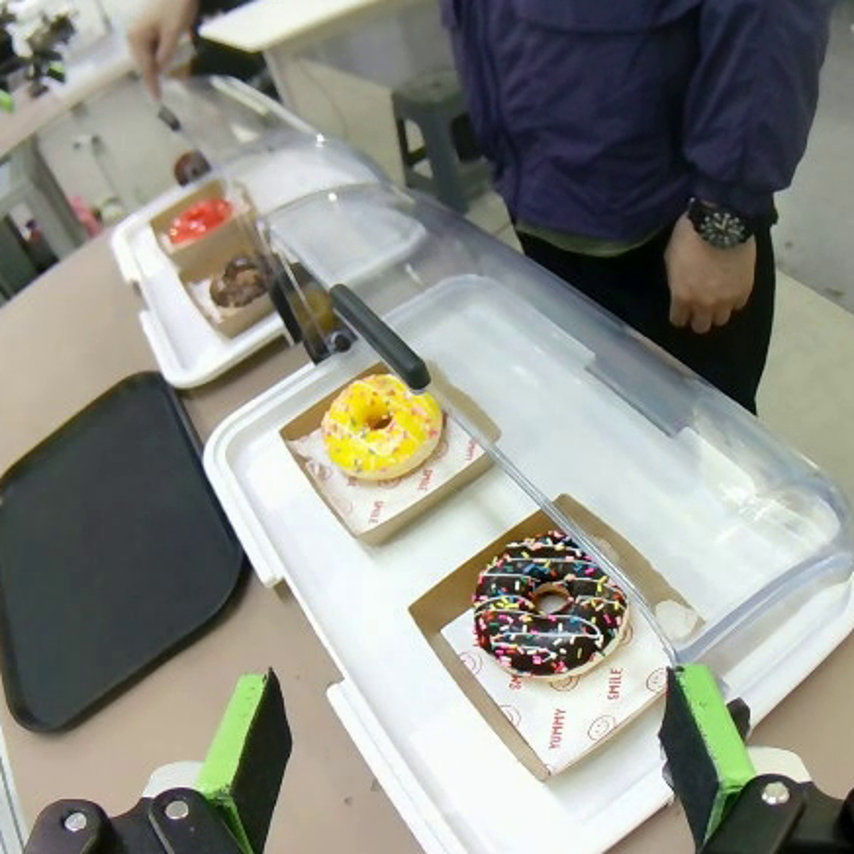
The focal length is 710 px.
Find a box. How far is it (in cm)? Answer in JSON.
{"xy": [373, 510], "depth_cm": 51.0}
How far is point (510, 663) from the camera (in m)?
0.401
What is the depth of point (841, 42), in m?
2.481
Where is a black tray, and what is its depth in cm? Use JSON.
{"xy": [112, 549], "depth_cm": 56.5}
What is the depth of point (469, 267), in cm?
58.9
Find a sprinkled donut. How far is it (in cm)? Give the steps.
Position in the image: (561, 643)
Edge pixels: (498, 659), (595, 562)
Size in the image = sqrt((595 - 498)^2 + (659 - 562)^2) = 137 px
Real size ≈ 8.2 cm
Distance from the camera = focal length * real size / size in the image = 710 * 8.2 / 137 = 42.5 cm
